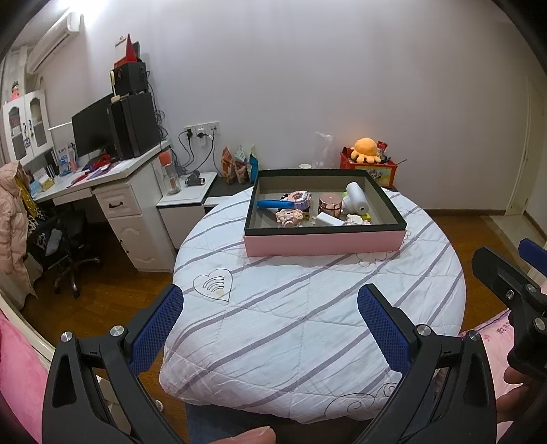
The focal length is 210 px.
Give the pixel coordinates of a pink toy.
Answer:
[289, 218]

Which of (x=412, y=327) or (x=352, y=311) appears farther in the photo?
(x=352, y=311)

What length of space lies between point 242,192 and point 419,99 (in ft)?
4.72

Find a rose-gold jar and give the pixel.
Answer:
(330, 204)

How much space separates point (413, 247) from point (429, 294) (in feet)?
0.38

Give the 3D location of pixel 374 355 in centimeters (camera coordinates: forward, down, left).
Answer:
(19.8, 16.0, -13.0)

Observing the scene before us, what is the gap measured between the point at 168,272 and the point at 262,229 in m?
1.20

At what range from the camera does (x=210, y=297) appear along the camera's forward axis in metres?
0.29

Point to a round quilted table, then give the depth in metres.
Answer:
(308,307), 0.270 metres

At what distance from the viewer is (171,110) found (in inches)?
44.98

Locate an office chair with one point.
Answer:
(65, 246)

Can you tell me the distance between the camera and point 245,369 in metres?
0.20

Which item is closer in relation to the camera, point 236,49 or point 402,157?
point 236,49

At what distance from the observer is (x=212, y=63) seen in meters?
0.97

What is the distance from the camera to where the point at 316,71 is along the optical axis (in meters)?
0.99

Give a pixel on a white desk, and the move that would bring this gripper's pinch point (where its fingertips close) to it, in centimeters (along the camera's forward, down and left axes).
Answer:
[113, 191], offset (74.9, -20.9, 81.7)

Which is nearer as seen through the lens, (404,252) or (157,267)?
(404,252)

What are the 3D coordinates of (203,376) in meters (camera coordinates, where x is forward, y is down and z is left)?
(0.204, 0.189, 0.081)

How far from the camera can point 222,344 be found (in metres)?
0.23

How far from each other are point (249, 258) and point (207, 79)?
1.22 m

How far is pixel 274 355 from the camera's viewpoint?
0.22m

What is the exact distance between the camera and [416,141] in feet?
3.85
